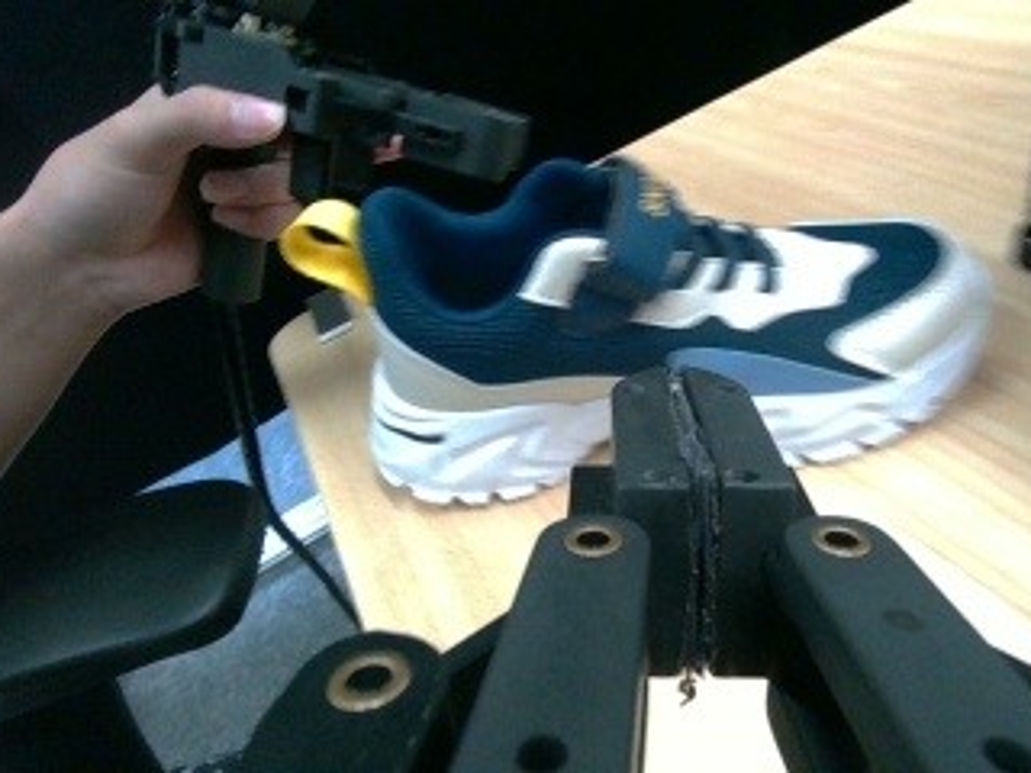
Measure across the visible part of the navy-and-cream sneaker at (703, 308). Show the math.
Real size ≈ 19.6 cm
Edges: (383, 347), (984, 275)
Size in pixels = √((984 - 383)² + (347 - 275)²) = 605 px
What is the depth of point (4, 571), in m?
0.32
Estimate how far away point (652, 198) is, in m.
0.21
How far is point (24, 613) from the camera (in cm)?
29.7
